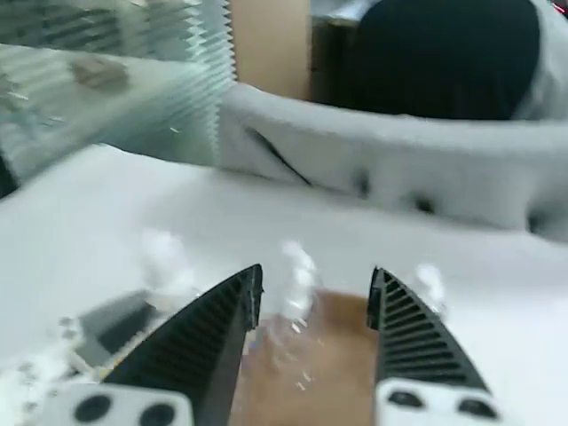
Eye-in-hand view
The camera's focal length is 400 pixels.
Pixel (306, 45) sits 44 inches from the camera.
Pixel (140, 43) sits 31 inches from the camera.
The z-distance from the camera to pixel (128, 180) is 25 inches.
Along the camera's viewing axis, pixel (51, 44) is 26 inches out.
The image puts pixel (324, 311) at a depth of 16 inches.
Of the pair pixel (500, 377) and pixel (274, 138), the one farther out is pixel (274, 138).
The distance of pixel (306, 45) from pixel (500, 377) is about 38 inches.
